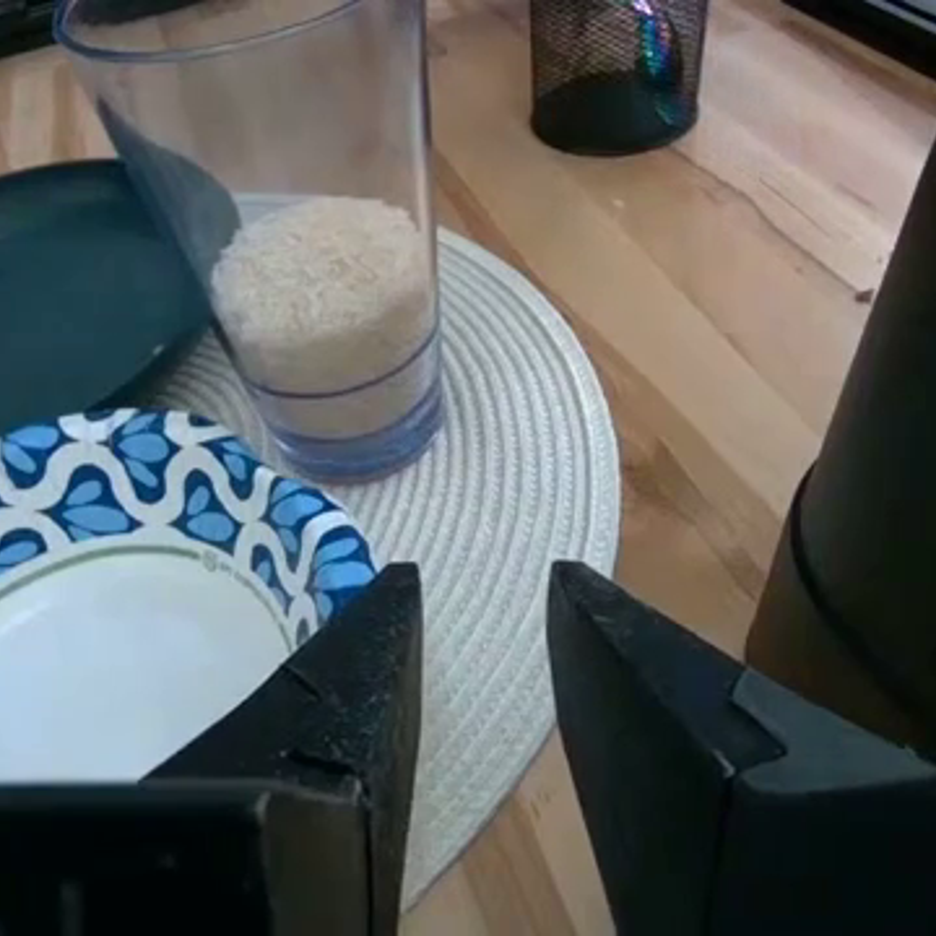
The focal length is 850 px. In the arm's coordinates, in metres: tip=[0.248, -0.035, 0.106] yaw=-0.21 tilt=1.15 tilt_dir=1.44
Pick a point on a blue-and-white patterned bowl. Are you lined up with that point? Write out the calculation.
Blue-and-white patterned bowl: at (100, 482)
Going straight down, the gripper lands at: (557, 901)
Gap right in the image ~ -0.125 m
Gap up in the image ~ 0.112 m
Image right, in the arm's axes = (cos(yaw), sin(yaw)) = (cos(-0.21), sin(-0.21)) = (0.978, -0.208)
Image up, in the arm's axes = (-sin(yaw), cos(yaw)) = (0.208, 0.978)
Move = gap right * image right + gap up * image up = -0.125 * (0.978, -0.208) + 0.112 * (0.208, 0.978) = (-0.099, 0.136) m
New position = tip + move = (0.248, -0.035) + (-0.099, 0.136) = (0.149, 0.101) m
Distance to move = sqrt((-0.099)**2 + 0.136**2) = 0.168 m
Lined up (within 0.02 m)? 0.168 >= 0.02, so no
